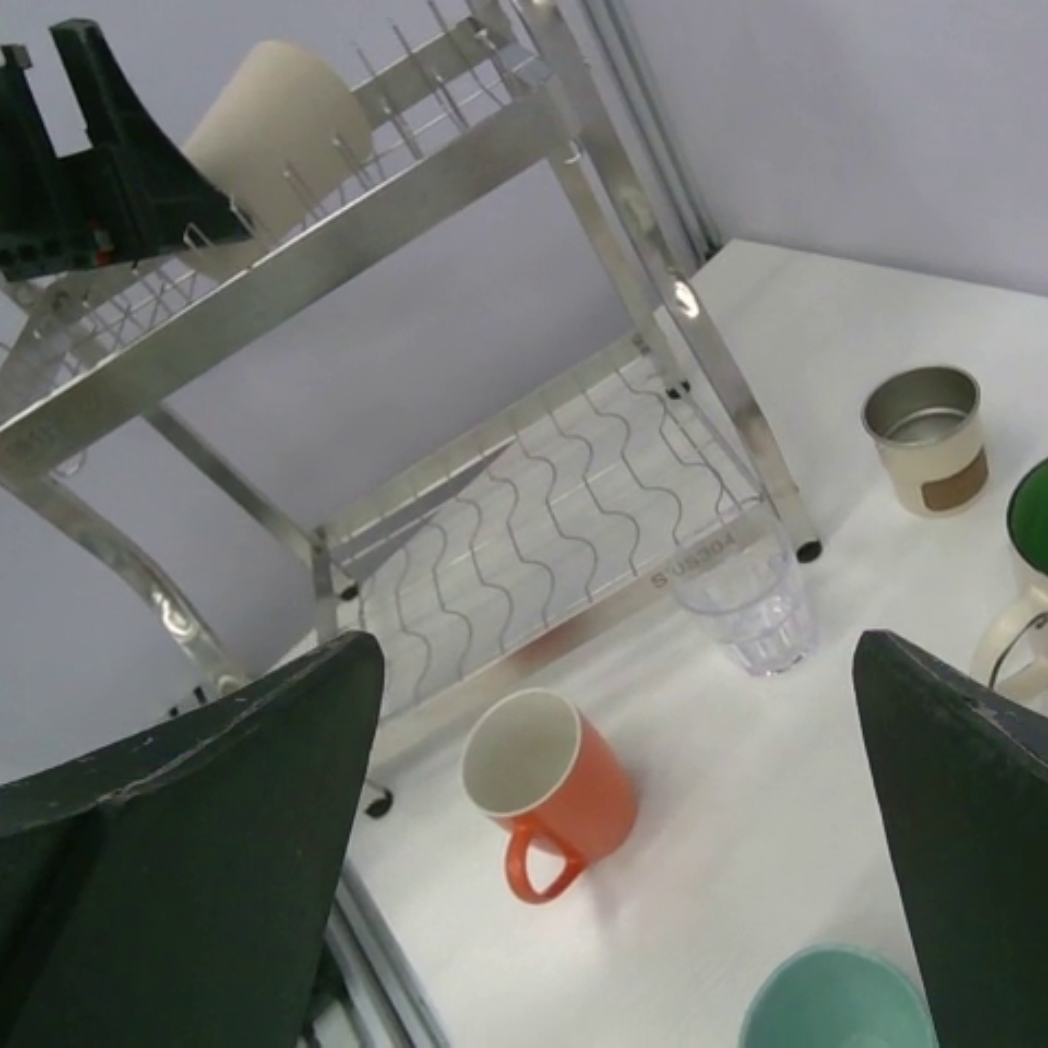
Q1. Reply with right or left: which side of the beige cup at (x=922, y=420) is the dish rack at (x=514, y=544) on in the image?
A1. left

Q2. For grasp planning: is the width of the beige cup more than 20 centimeters? Yes or no?
A2. no

